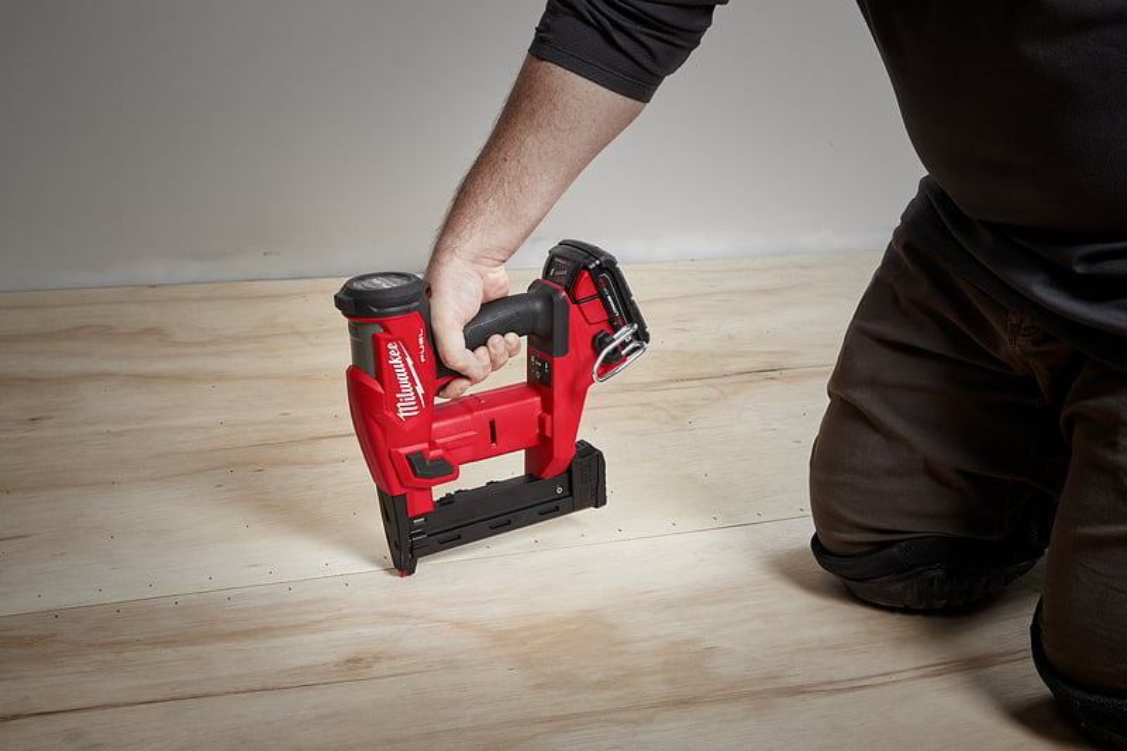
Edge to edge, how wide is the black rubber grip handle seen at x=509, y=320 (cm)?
Approximately 3.6 centimeters.

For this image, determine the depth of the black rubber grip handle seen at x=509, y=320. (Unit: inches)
Approximately 55.3 inches.

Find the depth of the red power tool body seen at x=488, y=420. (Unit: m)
Approximately 1.432 meters.

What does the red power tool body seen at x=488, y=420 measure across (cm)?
Approximately 27.8 centimeters.

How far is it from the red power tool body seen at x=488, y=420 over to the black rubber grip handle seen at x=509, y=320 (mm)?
Approximately 94 millimeters.

